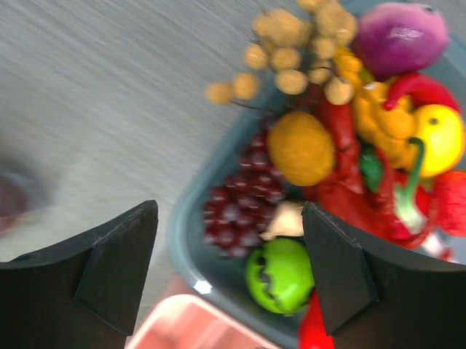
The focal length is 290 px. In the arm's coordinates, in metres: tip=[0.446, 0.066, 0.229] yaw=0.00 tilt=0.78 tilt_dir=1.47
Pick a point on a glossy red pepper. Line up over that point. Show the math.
Glossy red pepper: pixel (424, 90)
Spot straight below the gripper: (217, 177)
Offset right in the picture: about 0.193 m
Offset up in the picture: about 0.086 m
Picture right, in the arm's axes = (cos(yaw), sin(yaw)) = (cos(0.00), sin(0.00)) = (1.000, 0.000)
Picture up, in the arm's axes = (-sin(yaw), cos(yaw)) = (0.000, 1.000)
Move = offset right * picture right + offset up * picture up = 0.193 * (1.000, 0.000) + 0.086 * (0.000, 1.000) = (0.193, 0.086) m
Goal = tip + move = (0.446, 0.066) + (0.193, 0.086) = (0.639, 0.152) m
Distance to move = sqrt(0.193^2 + 0.086^2) = 0.211 m
Lined up before moving (within 0.02 m)? 0.211 >= 0.02, so no
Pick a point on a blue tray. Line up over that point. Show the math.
Blue tray: pixel (230, 298)
Spot straight below the gripper: (217, 177)
Offset right in the picture: about 0.014 m
Offset up in the picture: about -0.132 m
Picture right, in the arm's axes = (cos(yaw), sin(yaw)) = (cos(0.00), sin(0.00)) = (1.000, 0.000)
Picture up, in the arm's axes = (-sin(yaw), cos(yaw)) = (0.000, 1.000)
Move = offset right * picture right + offset up * picture up = 0.014 * (1.000, 0.000) + (-0.132) * (0.000, 1.000) = (0.014, -0.132) m
Goal = tip + move = (0.446, 0.066) + (0.014, -0.132) = (0.460, -0.066) m
Distance to move = sqrt(0.014^2 + (-0.132)^2) = 0.133 m
Lined up before moving (within 0.02 m)? 0.133 >= 0.02, so no
